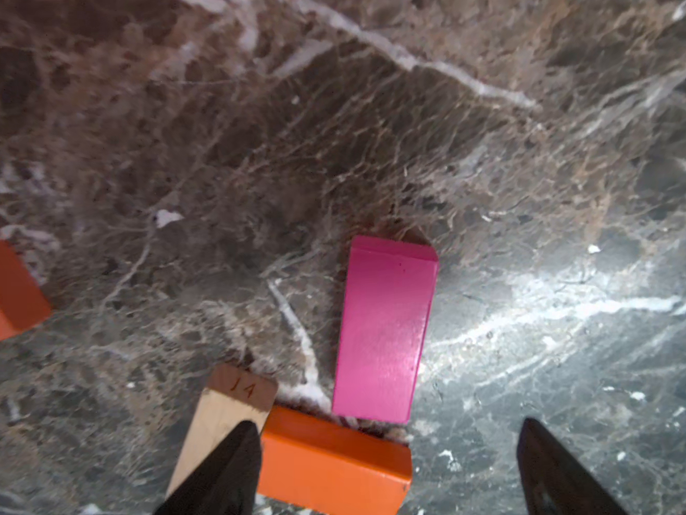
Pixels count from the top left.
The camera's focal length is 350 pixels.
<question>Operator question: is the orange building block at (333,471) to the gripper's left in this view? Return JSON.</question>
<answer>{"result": true}</answer>
